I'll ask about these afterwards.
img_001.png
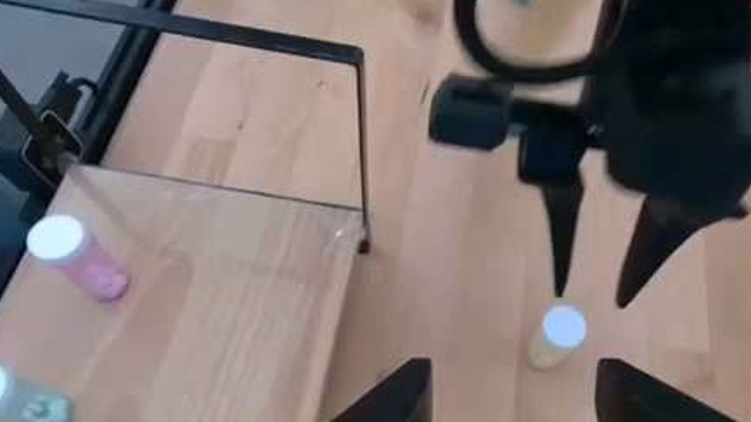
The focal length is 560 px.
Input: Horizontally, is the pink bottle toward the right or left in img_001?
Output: left
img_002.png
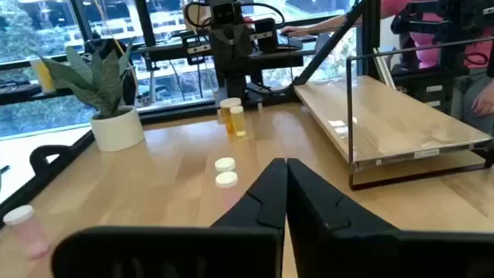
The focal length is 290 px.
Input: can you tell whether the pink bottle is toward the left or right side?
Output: left
